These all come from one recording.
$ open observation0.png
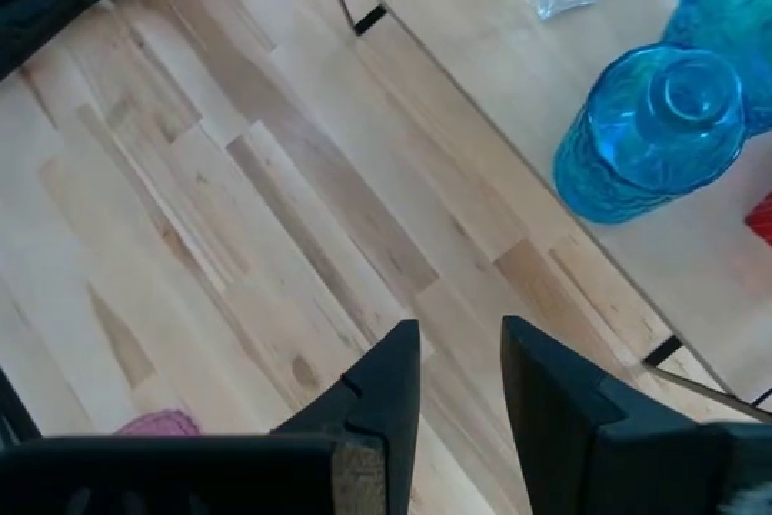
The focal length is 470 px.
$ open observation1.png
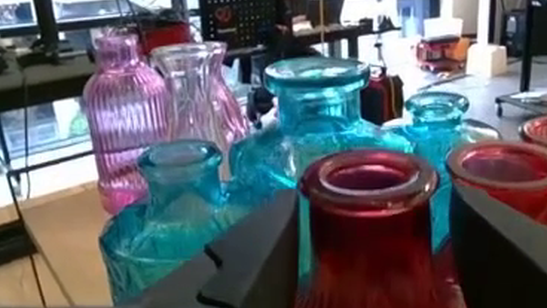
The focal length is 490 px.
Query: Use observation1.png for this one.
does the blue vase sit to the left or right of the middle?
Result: left
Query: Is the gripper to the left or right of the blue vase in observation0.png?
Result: left
